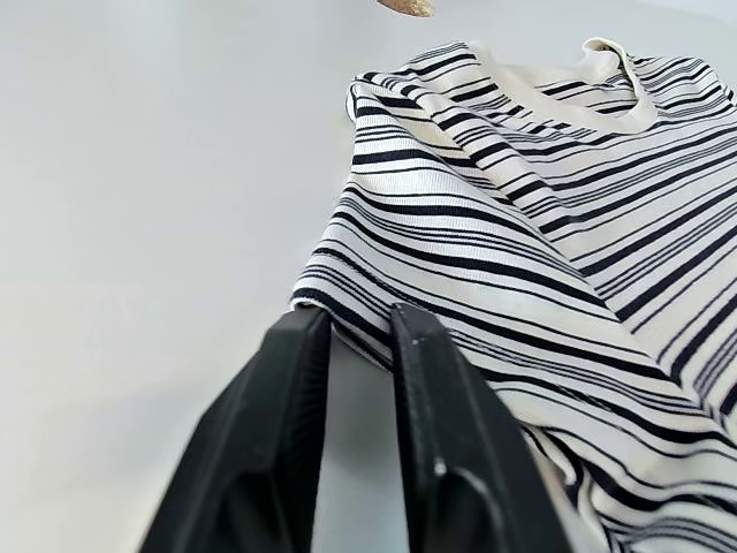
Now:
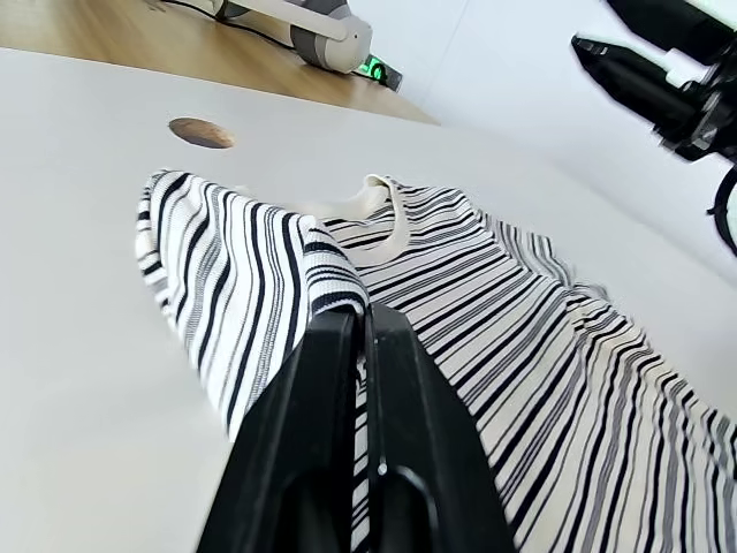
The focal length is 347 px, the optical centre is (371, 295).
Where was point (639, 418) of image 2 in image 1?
out of view
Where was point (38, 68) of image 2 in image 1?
out of view
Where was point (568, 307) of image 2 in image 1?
out of view
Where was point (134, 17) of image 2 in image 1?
out of view
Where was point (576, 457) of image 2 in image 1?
out of view
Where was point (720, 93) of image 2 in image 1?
out of view
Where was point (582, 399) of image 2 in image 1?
out of view
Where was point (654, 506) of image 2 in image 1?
out of view
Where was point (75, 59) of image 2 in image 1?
out of view
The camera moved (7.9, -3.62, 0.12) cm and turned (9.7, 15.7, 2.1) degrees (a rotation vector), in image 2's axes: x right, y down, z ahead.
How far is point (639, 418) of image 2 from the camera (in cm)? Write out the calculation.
In image 1: out of view, so can't triangulate
Estimated depth ≈ 22.8 cm
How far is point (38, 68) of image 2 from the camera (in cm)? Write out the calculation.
In image 1: out of view, so can't triangulate
Estimated depth ≈ 25.0 cm
